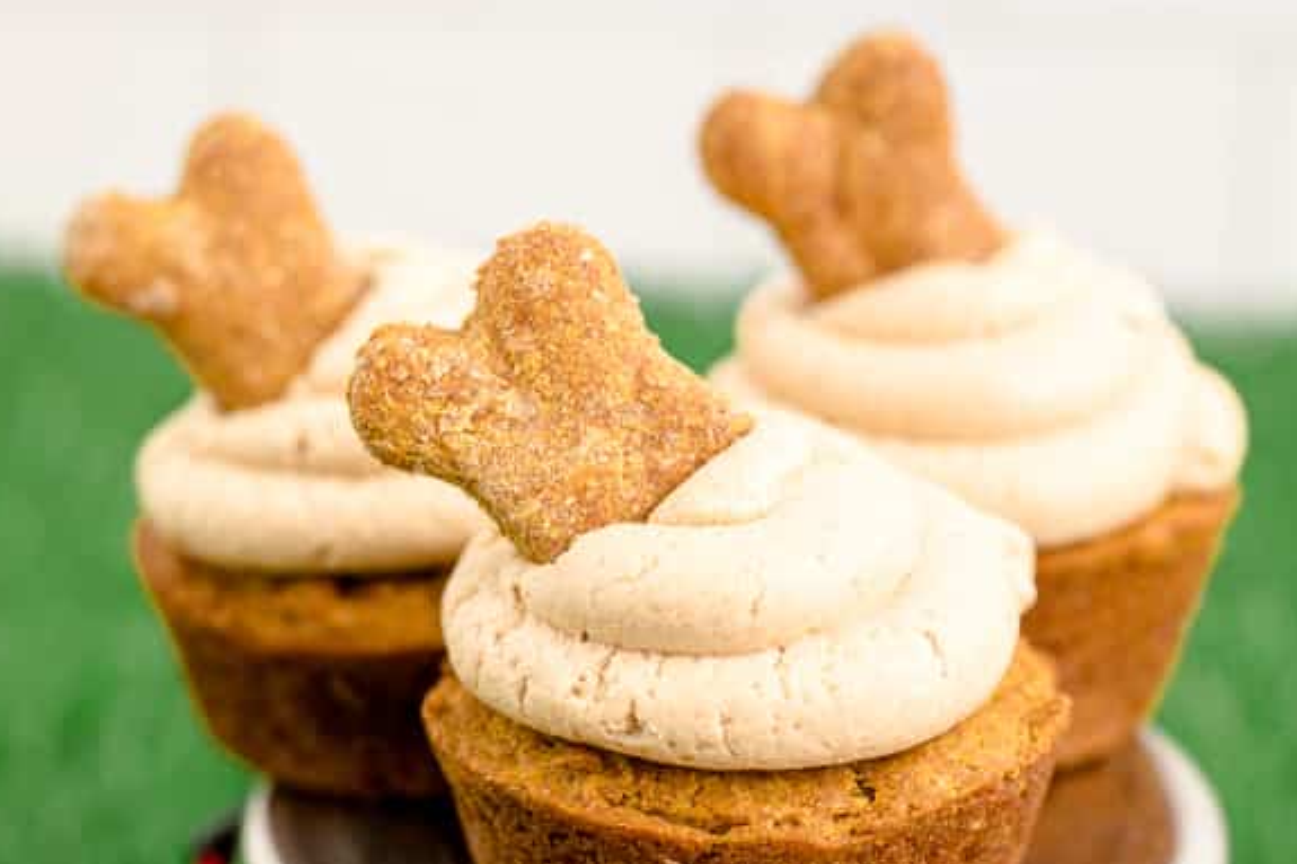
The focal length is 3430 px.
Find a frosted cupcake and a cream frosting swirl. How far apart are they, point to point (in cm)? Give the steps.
Frosted cupcake: pixel (711, 673), depth ≈ 35.9 cm
Cream frosting swirl: pixel (754, 612), depth ≈ 35.7 cm
Difference in the image plane ≈ 0.8 cm
Depth difference = 35.9 - 35.7 = 0.2 cm
Distance = sqrt(difference in the image plane^2 + depth difference^2) = sqrt(0.8^2 + 0.2^2) = 0.8 cm
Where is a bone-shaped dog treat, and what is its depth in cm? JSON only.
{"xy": [540, 395], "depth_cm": 36.6}
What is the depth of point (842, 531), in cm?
36.4
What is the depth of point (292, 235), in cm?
42.0
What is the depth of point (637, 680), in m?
0.36
